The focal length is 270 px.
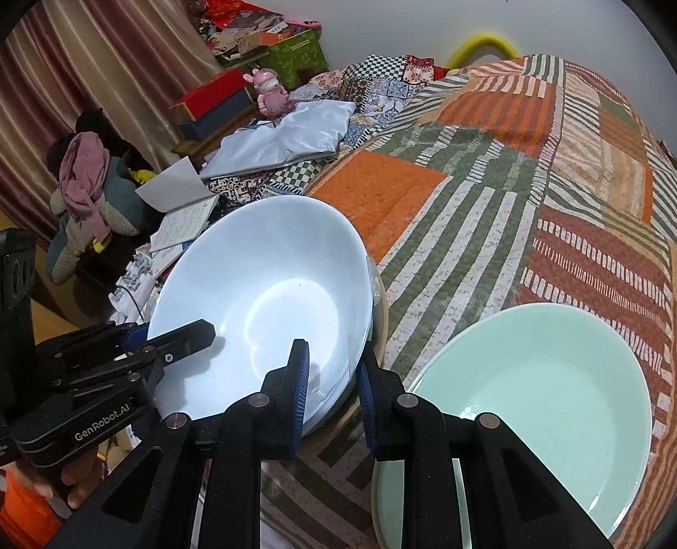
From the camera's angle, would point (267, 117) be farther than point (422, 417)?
Yes

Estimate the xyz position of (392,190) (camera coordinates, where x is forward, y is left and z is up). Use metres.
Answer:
(0.263, -0.055, 0.086)

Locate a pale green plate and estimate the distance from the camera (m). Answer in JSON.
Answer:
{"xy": [533, 405], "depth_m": 0.116}

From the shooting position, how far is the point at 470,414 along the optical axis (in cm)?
12.5

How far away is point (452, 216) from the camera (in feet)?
0.73

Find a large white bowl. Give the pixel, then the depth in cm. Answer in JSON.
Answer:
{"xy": [266, 300], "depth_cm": 17.6}

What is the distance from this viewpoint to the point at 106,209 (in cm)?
70.8

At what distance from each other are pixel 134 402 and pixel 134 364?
0.081 feet

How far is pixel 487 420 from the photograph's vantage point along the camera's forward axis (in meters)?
0.06

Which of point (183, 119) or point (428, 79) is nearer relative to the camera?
point (428, 79)

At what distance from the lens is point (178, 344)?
5.19 inches

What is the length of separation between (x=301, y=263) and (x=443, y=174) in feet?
0.63

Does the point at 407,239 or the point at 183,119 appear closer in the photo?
the point at 407,239

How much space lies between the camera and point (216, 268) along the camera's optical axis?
6.77 inches

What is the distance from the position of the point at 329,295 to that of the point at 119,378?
123 millimetres

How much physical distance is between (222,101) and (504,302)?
1057 millimetres

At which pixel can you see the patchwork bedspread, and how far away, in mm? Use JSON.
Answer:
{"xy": [533, 177], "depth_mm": 227}

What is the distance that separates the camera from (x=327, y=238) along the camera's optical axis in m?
0.15

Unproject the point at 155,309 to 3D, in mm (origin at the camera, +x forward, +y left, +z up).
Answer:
(146, 119, -22)

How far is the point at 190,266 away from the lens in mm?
164
